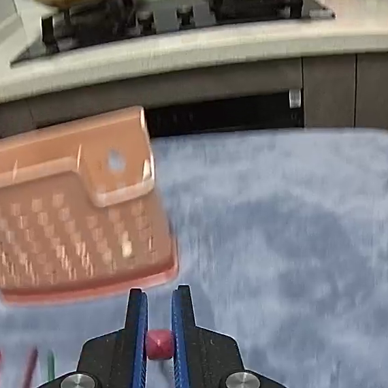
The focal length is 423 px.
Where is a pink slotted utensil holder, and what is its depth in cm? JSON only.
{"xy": [57, 217], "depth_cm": 33.6}
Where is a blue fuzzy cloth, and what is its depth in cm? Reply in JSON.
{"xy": [330, 257], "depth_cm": 35.5}
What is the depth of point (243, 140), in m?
0.560
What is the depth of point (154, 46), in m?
0.824
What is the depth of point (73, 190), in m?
0.322
